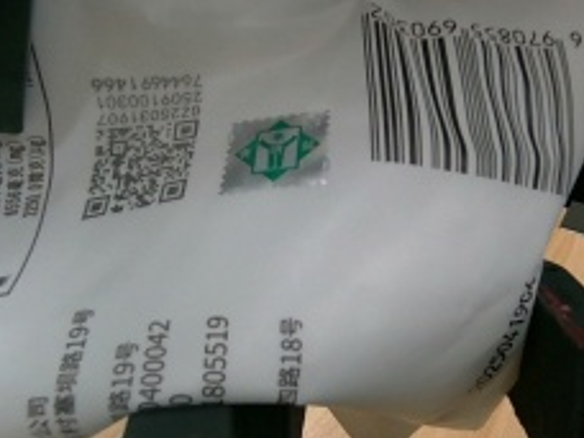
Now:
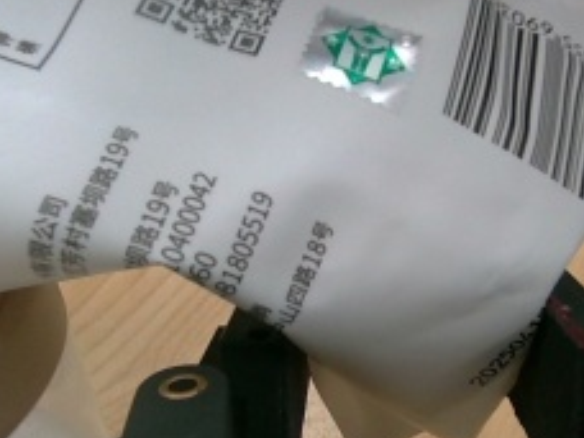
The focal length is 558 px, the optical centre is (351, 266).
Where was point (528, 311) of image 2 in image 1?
moved
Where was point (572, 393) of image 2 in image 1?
on the gripper
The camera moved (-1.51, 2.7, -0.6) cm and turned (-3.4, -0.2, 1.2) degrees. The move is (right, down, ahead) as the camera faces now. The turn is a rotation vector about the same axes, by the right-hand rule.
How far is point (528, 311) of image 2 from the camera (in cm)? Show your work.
Same point in image 1: it moved, so can't triangulate
Depth by eye ~ 7.9 cm
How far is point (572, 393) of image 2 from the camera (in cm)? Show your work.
Same point in image 1: it moves with the camera, so can't triangulate
Depth by eye ~ 7.5 cm
